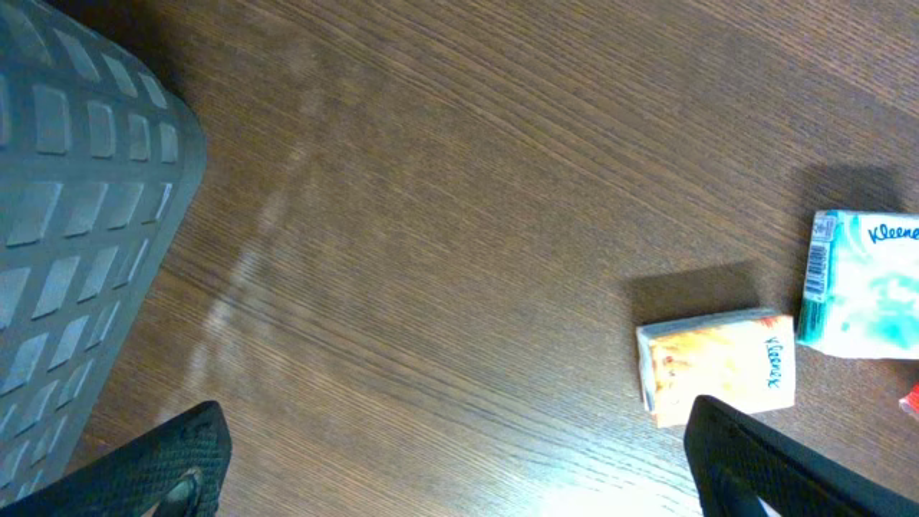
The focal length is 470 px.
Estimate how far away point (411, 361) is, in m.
0.28
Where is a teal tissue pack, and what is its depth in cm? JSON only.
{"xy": [859, 308], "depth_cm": 23.8}
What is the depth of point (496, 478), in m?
0.29
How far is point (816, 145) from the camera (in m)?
0.26
